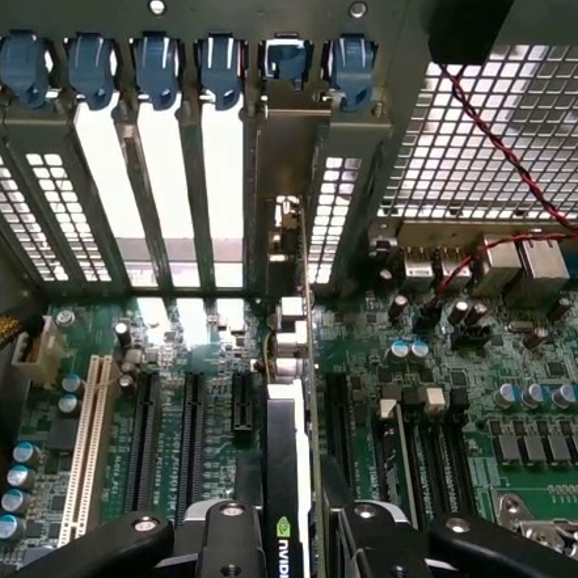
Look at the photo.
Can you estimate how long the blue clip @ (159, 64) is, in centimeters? Roughly 2.2 cm
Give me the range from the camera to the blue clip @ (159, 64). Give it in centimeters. Roughly 15.5 cm
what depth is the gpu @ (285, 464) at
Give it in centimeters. Roughly 14.0 cm
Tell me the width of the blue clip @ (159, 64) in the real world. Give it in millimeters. Roughly 13 mm
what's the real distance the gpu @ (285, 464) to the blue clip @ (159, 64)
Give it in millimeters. Roughly 122 mm
